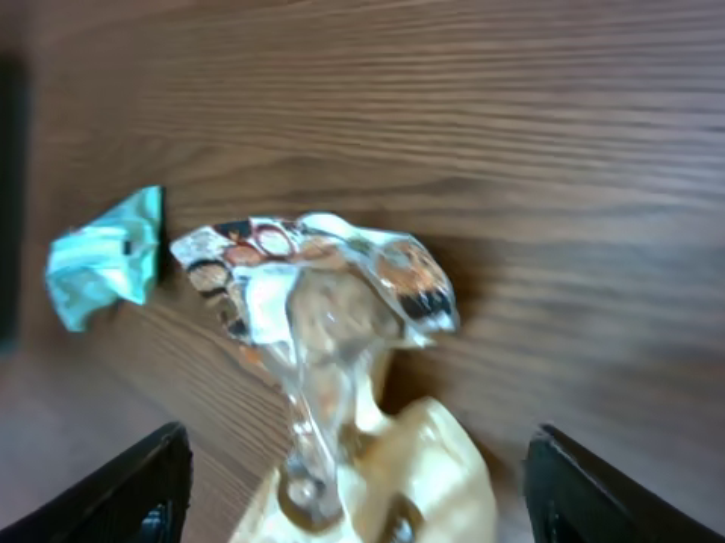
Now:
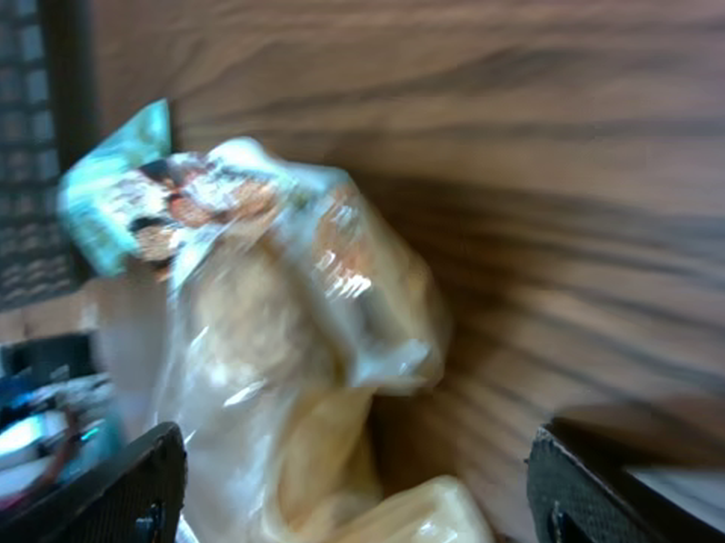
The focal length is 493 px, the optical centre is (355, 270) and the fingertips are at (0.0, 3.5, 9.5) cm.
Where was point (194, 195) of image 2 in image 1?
[256, 245]
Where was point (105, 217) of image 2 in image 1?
[90, 276]
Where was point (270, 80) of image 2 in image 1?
[287, 178]
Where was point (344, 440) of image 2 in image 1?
[378, 379]
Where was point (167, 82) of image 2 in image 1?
[158, 172]
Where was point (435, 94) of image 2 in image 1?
[412, 194]
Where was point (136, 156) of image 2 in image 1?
[139, 227]
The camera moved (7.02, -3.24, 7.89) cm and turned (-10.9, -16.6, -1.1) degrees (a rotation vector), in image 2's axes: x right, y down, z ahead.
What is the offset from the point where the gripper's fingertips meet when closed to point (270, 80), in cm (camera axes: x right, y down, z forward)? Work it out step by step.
In image 1: (287, 178)
Lens distortion: small
Without the rotation = (287, 178) rotated by (10.9, 16.6, 1.1) degrees = (434, 75)
Shift in x = 434 - 270 = 164 px
Pixels from centre = 434 - 355 = 79 px
Depth = (focal length · move right - pixels from centre · move ahead) / shift = (493 · 7.02 - 79 · 7.89) / 164 = (3460.86 - 623.31) / 164 = 2837.55 / 164 = 17.3 cm
Right of the camera = (x - centre x) · depth / focal length = (270 - 355) · 17.3 / 493 = -3.0 cm
Down from the camera = (y - centre y) · depth / focal length = (80 - 270) · 17.3 / 493 = -6.7 cm
From the fingertips = (right, down, depth) - fingertips = (-3.0, -6.7, 17.3) - (0.0, 3.5, 9.5) = (-3.0, -10.2, 7.8) cm
Would closing now pinch that exact spot? no
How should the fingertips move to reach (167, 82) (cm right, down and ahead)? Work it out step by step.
In image 1: (158, 172)
Lens distortion: small
Without the rotation = (158, 172) rotated by (10.9, 16.6, 1.1) degrees = (307, 77)
Shift in x = 307 - 167 = 140 px
Pixels from centre = 307 - 355 = -48 px
Depth = (focal length · move right - pixels from centre · move ahead) / shift = (493 · 7.02 - (-48) · 7.89) / 140 = (3460.86 - (-378.72)) / 140 = 3839.58 / 140 = 27.4 cm
Right of the camera ≈ -10.6 cm
Down from the camera ≈ -10.5 cm
From the fingertips = (right, down, depth) - fingertips = (-10.6, -10.5, 27.4) - (0.0, 3.5, 9.5) = (-10.6, -14.0, 17.9) cm
Would closing now pinch that exact spot? no
